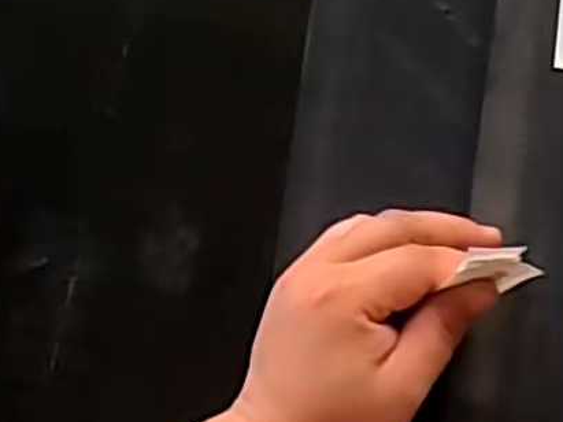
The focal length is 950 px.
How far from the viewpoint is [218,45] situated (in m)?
0.481

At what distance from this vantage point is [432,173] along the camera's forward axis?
44.9 centimetres

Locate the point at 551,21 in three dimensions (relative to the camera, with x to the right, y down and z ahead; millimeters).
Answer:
(131, -92, 458)

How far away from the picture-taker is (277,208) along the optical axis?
0.464 metres

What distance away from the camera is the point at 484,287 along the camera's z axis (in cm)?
39.7

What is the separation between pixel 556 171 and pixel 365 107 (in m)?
0.097

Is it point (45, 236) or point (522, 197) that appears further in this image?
point (45, 236)

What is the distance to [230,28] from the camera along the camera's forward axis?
1.580ft

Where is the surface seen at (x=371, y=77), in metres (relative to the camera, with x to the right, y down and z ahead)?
(0.045, -0.064, 0.465)

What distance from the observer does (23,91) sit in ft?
1.635

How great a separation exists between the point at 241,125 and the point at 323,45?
0.056 metres

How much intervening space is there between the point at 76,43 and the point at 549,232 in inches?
9.92

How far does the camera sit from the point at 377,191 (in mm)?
454

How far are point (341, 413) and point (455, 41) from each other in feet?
0.635

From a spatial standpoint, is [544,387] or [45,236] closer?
[544,387]

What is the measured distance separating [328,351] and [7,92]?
9.05 inches

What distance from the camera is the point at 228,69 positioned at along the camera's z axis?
1.567 ft

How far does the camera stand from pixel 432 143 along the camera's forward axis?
1.483ft

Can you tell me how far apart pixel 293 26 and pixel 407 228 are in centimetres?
13.1

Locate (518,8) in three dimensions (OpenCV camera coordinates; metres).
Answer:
(0.115, -0.097, 0.458)
